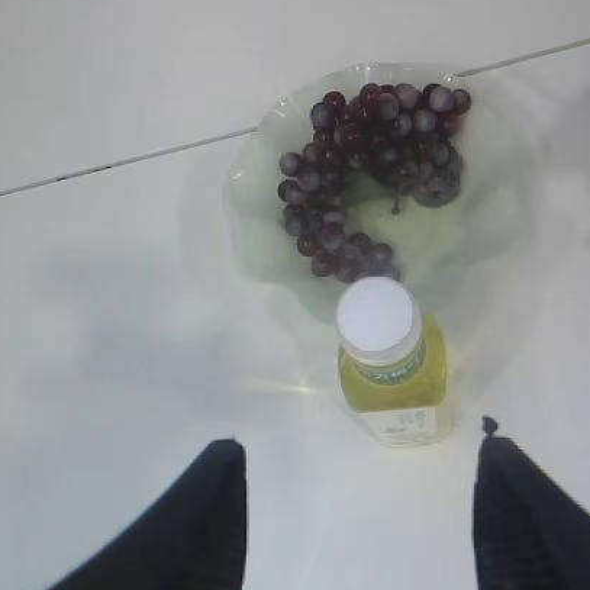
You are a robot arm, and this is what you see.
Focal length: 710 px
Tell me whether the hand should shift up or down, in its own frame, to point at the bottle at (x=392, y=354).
down
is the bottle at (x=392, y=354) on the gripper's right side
Yep.
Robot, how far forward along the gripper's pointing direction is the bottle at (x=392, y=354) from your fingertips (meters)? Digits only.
0.205
